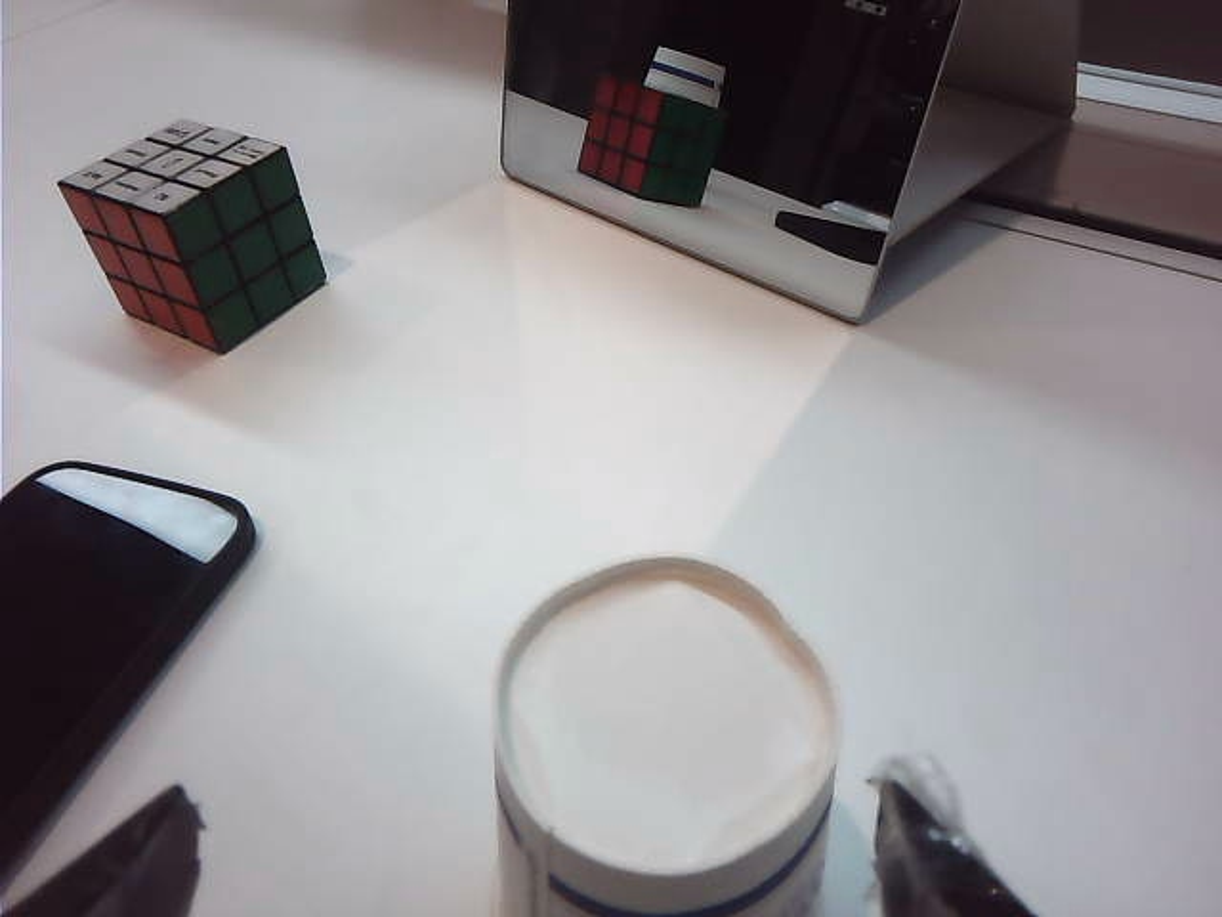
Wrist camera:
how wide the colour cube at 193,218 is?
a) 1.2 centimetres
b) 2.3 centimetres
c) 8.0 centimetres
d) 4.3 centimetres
c) 8.0 centimetres
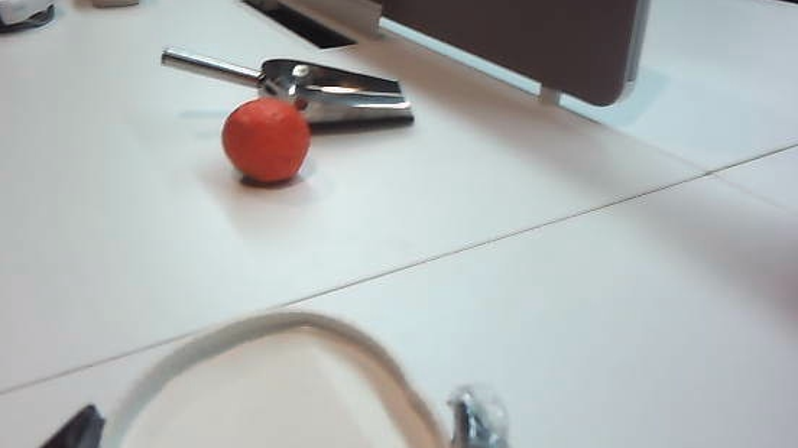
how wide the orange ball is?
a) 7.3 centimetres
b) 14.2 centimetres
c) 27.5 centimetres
a) 7.3 centimetres
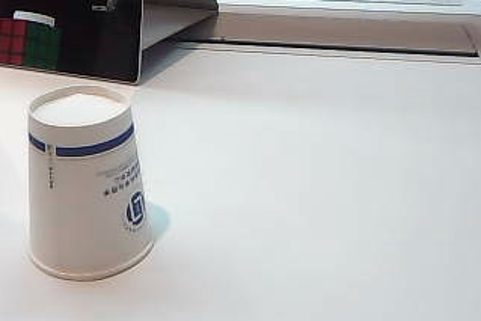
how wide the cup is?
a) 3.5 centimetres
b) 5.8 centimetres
b) 5.8 centimetres
